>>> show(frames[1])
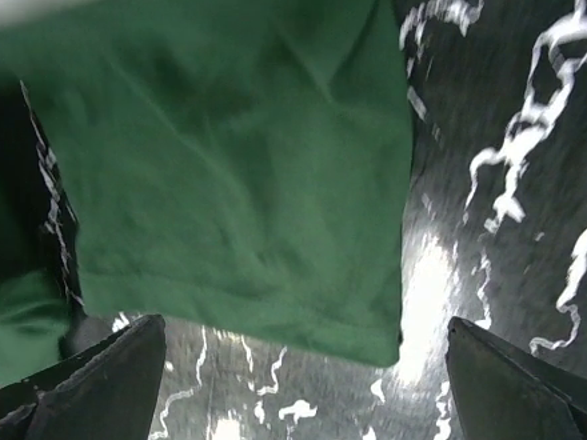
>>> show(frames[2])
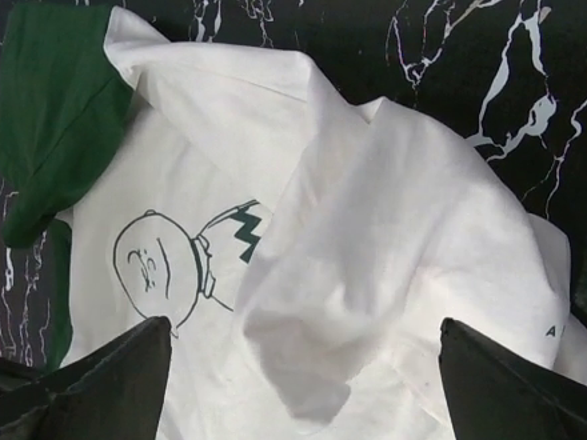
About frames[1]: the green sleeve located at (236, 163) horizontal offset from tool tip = left: 3.2 cm
